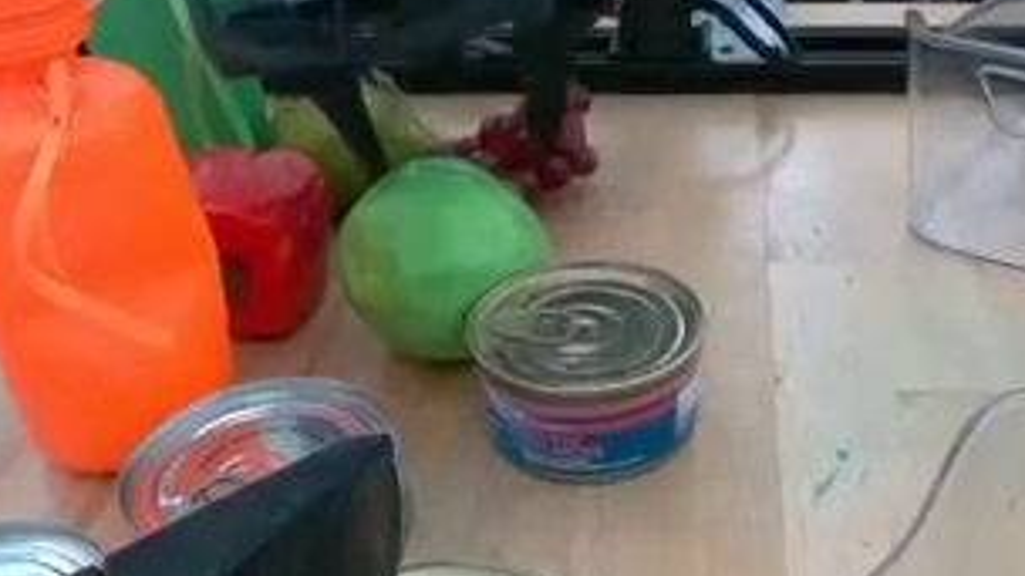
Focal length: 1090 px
[request] Estimate depth: the green fruit at (440,237). (Unit: inches)
[reply] About 16.2 in.
[request] I'm about to grab the green fruit at (440,237). How wide is it? (Unit: inches)
[reply] About 2.9 in.
